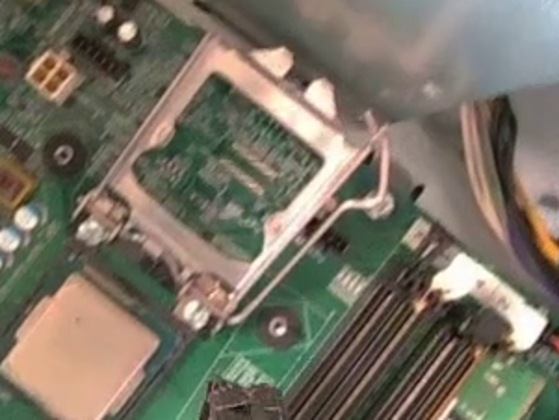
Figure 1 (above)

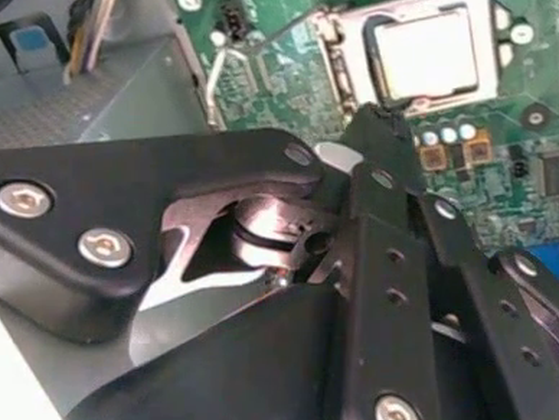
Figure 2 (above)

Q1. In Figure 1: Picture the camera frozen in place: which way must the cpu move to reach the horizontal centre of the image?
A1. right

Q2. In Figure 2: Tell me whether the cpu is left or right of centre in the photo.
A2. right

